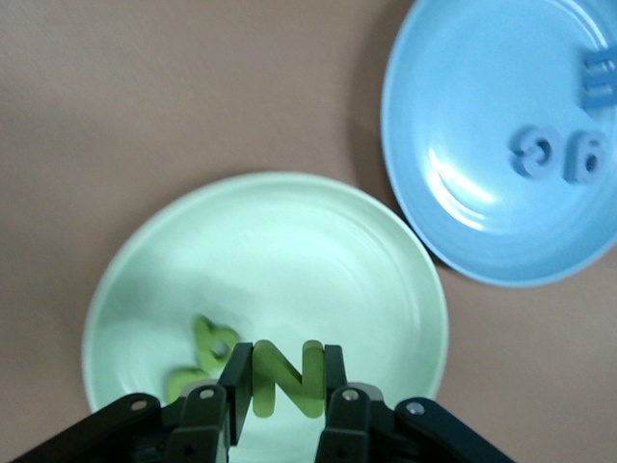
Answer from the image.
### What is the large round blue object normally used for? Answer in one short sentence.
It is normally used for serving or holding food.

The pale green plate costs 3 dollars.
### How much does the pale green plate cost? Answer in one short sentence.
The pale green plate costs 3 dollars.

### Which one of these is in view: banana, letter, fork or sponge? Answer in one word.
Letter

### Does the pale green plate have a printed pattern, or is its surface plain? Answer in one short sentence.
The pale green plate has a plain surface.

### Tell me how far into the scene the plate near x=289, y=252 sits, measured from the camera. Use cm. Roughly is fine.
22

